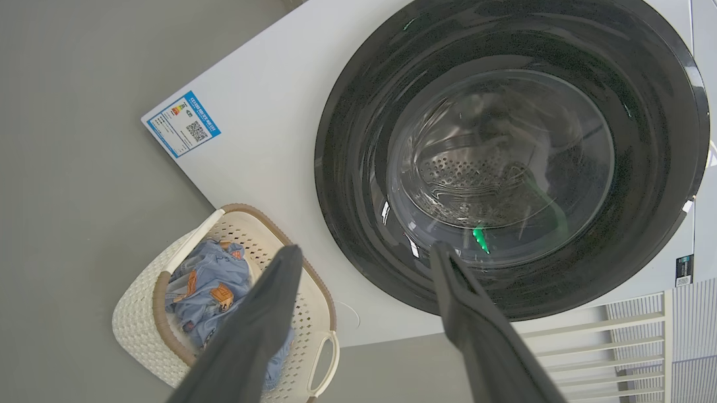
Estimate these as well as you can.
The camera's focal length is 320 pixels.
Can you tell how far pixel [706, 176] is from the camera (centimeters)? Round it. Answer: I'd say 38 cm.
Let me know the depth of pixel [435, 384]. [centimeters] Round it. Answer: 125 cm from the camera.
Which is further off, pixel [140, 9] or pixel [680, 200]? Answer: Pixel [140, 9], by depth.
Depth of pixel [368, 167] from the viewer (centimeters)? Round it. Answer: Its depth is about 43 cm.
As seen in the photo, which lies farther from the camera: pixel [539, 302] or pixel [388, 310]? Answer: Pixel [388, 310] is farther.
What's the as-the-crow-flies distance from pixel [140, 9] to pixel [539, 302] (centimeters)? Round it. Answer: Around 83 cm, point to point.
